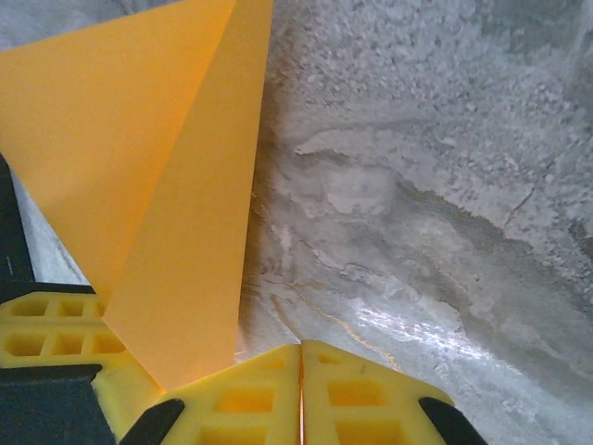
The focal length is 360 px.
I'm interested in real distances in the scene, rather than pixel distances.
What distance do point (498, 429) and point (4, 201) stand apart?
52.1 cm

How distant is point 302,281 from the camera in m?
0.136

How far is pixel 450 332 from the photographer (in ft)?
0.330

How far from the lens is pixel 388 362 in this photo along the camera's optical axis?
117 millimetres

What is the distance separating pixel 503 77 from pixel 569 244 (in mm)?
40

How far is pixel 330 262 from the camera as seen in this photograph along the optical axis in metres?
0.125

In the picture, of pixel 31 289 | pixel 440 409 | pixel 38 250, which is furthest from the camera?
pixel 38 250

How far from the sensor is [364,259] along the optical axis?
115mm

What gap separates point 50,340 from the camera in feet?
0.377

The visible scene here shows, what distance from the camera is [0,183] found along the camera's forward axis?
1.370 feet

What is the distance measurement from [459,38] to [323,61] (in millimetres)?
40

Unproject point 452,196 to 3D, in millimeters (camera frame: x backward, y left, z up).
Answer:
(-93, -40, 7)

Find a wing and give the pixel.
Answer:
(157,176)

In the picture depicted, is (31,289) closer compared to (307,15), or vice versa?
(307,15)

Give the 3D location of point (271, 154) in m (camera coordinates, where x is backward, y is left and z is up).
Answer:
(-0.134, 0.010, 0.025)

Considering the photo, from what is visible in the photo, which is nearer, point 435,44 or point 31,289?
point 435,44

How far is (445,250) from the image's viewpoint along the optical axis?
9.7 cm

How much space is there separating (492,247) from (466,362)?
3.4 cm
